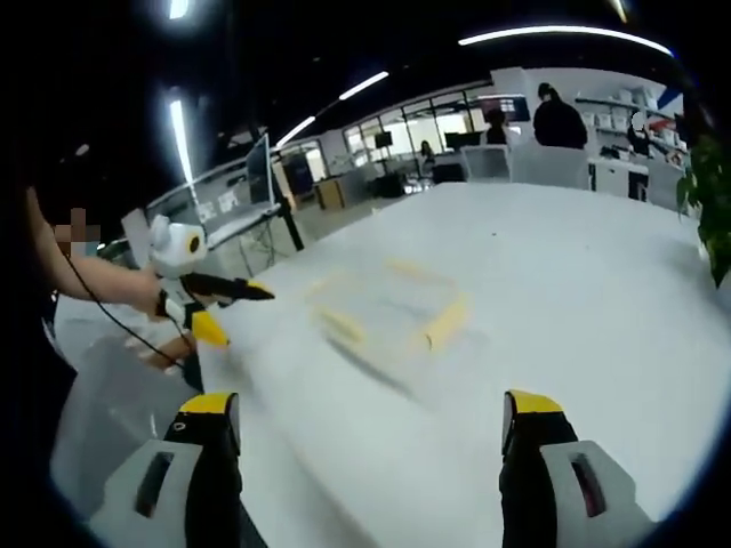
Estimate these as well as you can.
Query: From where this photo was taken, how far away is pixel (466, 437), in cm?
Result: about 16.0 centimeters
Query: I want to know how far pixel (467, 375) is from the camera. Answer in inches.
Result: about 8.5 inches
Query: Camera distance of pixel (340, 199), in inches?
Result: about 185.7 inches
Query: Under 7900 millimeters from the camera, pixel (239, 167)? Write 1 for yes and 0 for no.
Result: 1
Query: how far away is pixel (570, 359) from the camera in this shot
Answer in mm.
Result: about 178 millimeters
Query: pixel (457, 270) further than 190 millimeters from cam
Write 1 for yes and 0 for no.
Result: 1
